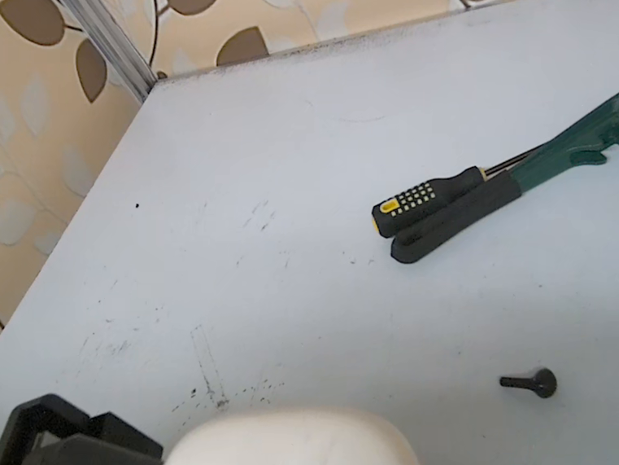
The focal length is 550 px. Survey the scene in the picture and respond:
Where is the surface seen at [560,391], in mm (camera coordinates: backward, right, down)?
(-336, 150, 89)

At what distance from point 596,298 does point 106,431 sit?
12.32 inches

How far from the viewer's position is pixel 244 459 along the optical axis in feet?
0.353

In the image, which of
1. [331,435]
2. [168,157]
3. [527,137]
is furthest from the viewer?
[168,157]

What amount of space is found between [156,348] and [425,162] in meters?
0.291

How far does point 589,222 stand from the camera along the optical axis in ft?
1.292

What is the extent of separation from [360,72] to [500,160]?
223mm

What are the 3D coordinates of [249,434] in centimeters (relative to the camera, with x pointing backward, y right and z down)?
(-11.0, -1.2, 3.8)

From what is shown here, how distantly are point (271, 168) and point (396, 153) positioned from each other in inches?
5.53

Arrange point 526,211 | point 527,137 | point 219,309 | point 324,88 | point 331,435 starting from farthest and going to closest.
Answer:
point 324,88
point 219,309
point 527,137
point 526,211
point 331,435

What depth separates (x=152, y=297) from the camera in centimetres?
54.3

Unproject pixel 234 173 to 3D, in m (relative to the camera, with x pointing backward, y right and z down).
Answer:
(-0.611, -0.084, -0.062)

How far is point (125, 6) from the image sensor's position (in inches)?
30.94

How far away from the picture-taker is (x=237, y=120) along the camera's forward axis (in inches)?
26.59

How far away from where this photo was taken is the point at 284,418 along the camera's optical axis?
0.111 m

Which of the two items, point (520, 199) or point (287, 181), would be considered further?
point (287, 181)

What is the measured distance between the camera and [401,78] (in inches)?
23.03

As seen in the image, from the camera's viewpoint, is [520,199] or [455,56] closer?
[520,199]

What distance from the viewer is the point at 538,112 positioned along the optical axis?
473 millimetres

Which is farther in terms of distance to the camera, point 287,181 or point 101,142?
point 101,142

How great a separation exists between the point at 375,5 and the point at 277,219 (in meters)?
0.301

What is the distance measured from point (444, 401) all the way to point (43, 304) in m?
0.468

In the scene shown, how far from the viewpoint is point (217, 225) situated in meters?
0.567
